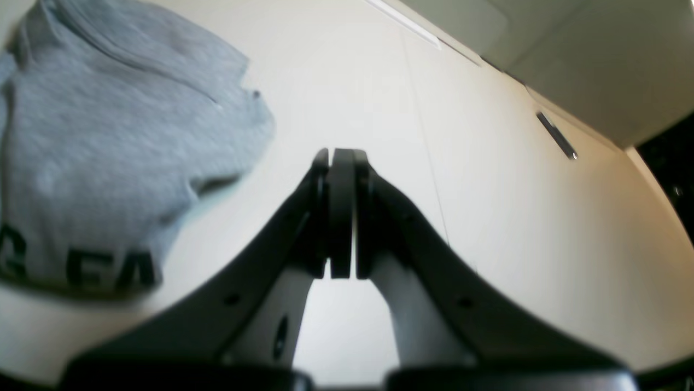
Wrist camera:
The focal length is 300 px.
please estimate depth for point (136, 314)
Give it in cm. Round it.
Answer: 17
please estimate depth for point (333, 304)
Give it in cm. Round it.
Answer: 24
please estimate depth for point (401, 130)
Give it in cm. Round it.
Answer: 40
please estimate depth for point (50, 298)
Give it in cm. Round it.
Answer: 16
